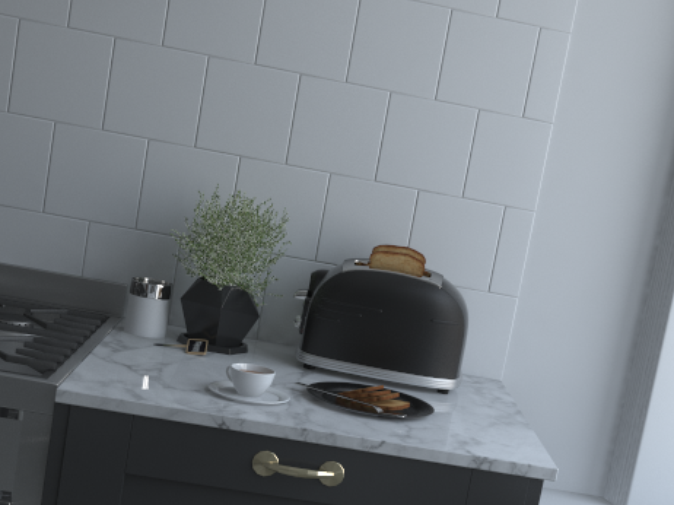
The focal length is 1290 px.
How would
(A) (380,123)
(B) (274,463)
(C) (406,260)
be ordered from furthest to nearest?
(A) (380,123)
(C) (406,260)
(B) (274,463)

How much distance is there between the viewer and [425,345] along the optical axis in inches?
87.8

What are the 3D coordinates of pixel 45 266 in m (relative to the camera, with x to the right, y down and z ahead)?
(-0.53, 0.03, 2.45)

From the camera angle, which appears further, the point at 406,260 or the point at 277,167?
the point at 277,167

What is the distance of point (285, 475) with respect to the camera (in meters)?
1.87

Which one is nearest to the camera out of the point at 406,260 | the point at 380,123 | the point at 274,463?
the point at 274,463

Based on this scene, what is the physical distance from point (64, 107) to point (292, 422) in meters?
0.85

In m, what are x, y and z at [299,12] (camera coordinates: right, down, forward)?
(-0.06, -0.43, 2.40)

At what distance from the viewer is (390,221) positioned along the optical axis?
2444 mm

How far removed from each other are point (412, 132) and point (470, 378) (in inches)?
18.8

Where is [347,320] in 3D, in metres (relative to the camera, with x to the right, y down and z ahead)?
(0.02, 0.12, 2.24)

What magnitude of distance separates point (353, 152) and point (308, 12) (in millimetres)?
262

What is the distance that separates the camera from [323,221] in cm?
244

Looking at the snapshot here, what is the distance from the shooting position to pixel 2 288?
243cm

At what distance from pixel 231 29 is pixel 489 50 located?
0.47 m

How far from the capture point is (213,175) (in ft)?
7.98

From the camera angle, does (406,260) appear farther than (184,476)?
Yes

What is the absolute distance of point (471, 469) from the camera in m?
1.87

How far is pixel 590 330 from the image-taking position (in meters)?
2.47

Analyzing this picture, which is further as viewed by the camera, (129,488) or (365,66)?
(365,66)

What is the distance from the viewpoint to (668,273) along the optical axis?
2399 mm

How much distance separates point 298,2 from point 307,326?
23.3 inches

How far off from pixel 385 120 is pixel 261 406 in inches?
27.9
